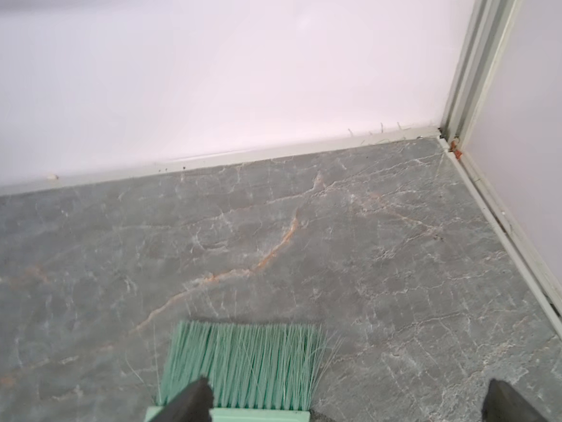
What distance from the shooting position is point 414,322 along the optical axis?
0.277 m

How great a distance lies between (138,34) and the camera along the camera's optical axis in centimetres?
36.9

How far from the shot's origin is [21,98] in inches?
15.99

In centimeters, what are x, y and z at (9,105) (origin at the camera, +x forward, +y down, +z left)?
(41.0, -10.4, 27.7)

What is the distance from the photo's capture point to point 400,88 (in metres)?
0.423

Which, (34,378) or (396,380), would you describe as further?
(34,378)

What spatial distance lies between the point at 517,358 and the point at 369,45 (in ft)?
1.157

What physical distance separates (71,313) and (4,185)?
0.216m

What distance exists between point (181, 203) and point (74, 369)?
173mm

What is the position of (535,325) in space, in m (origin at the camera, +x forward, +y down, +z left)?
(0.255, 0.099, -0.234)

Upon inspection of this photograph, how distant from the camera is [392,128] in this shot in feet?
1.528

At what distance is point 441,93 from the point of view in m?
0.434

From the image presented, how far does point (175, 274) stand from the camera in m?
0.346

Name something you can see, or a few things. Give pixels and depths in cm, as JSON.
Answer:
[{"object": "brush", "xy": [245, 367], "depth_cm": 28.0}]

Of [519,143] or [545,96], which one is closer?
[545,96]

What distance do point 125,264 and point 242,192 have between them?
0.135 metres

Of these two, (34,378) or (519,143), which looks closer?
(34,378)

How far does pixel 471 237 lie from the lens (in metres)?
0.321
